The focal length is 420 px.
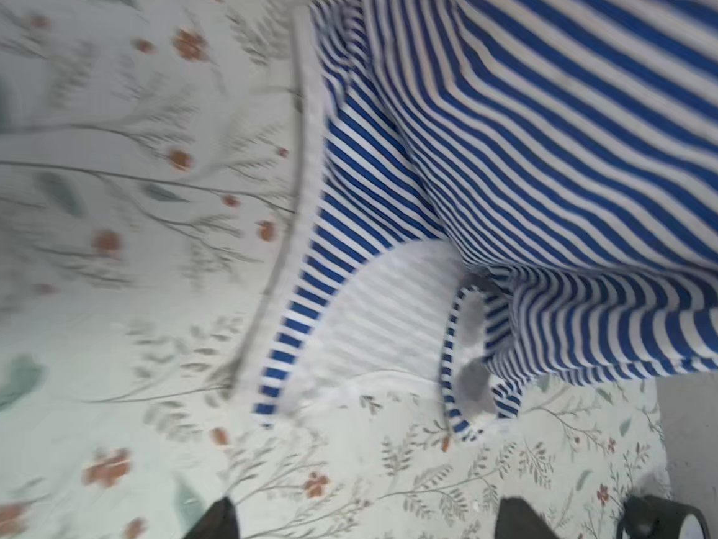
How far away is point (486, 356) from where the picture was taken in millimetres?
302

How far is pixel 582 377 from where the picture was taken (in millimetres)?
224

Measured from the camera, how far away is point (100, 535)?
0.589ft

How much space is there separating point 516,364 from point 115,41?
10.74 inches

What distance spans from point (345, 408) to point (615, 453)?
30.5cm

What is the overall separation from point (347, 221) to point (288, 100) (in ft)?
0.242

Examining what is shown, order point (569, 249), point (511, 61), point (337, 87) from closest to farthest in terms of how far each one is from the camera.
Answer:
point (511, 61) < point (569, 249) < point (337, 87)

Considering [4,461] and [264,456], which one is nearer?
[4,461]

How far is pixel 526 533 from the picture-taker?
0.250ft

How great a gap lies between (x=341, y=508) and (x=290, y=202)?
0.166m

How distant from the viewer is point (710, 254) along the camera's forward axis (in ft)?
0.527

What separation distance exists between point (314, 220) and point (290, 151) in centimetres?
3.9

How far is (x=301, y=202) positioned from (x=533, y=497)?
27.2cm

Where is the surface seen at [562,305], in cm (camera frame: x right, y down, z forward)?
(11.1, 1.8, 22.1)

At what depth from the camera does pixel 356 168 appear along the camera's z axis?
0.879 feet

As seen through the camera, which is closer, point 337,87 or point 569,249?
point 569,249

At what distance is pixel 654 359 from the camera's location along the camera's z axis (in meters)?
0.174

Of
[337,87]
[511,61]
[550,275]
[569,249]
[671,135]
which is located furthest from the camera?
[337,87]

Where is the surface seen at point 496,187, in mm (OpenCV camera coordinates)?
(72, -41, 217)

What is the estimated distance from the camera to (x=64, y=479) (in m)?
0.177

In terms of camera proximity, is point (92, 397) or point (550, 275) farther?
point (550, 275)

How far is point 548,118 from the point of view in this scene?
181mm

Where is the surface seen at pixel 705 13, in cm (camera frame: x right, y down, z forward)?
(11.3, -7.8, 13.1)
